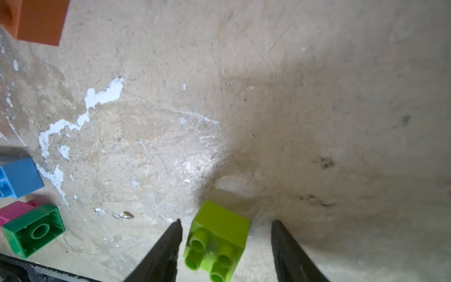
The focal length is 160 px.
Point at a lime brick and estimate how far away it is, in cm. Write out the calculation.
Position in the image: (216, 241)
Edge pixels: (189, 231), (242, 255)
Span in the image = √((242 − 189)² + (255 − 231)²) = 58 px
Real span ≈ 3.1 cm
Distance from the camera = focal length × real span / span in the image = 160 × 3.1 / 58 = 8.6 cm
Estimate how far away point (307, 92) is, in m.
0.071
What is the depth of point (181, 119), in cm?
9.4
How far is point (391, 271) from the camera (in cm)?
8.4
